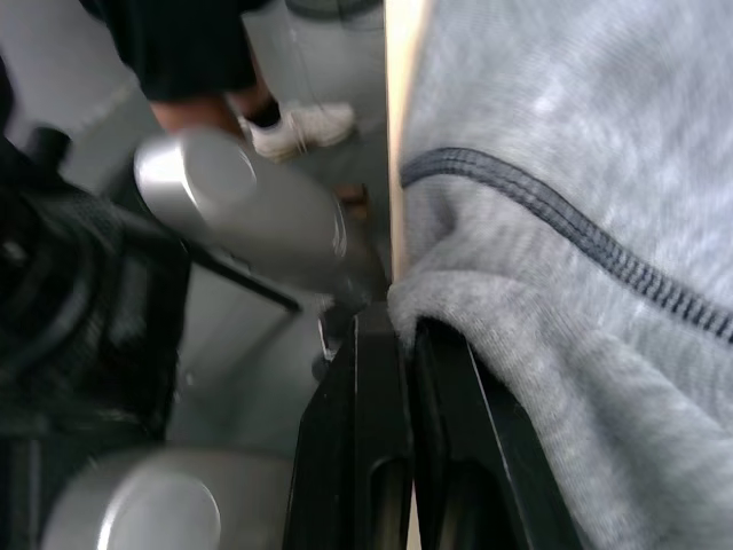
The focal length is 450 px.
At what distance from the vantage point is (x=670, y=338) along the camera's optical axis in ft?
0.288

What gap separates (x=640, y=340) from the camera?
87 mm

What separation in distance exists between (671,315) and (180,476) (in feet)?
0.836

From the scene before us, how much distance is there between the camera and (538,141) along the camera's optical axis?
3.60 inches

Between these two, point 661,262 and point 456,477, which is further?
point 661,262

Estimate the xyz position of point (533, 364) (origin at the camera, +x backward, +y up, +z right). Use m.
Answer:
(-0.066, -0.013, 0.025)

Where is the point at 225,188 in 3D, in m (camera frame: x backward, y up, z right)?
(-0.362, 0.069, -0.108)

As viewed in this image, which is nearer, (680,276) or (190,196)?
(680,276)

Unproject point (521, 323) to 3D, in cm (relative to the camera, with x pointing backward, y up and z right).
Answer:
(-6.9, -0.8, 2.5)

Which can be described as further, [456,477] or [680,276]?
[680,276]

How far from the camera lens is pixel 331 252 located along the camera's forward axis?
484 mm

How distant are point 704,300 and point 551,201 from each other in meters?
0.037

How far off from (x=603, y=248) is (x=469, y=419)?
50 millimetres

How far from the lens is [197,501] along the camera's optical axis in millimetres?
253

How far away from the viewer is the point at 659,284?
0.089 m

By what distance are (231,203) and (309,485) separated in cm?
33.6

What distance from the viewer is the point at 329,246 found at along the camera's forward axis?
47.9 cm

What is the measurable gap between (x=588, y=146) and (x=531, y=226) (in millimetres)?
26

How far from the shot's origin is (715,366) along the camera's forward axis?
0.087 meters

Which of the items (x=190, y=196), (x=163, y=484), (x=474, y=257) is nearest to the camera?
(x=474, y=257)

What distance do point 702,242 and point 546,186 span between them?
0.118 ft

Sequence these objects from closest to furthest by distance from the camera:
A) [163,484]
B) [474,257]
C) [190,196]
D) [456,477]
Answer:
1. [456,477]
2. [474,257]
3. [163,484]
4. [190,196]

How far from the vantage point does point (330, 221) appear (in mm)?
478
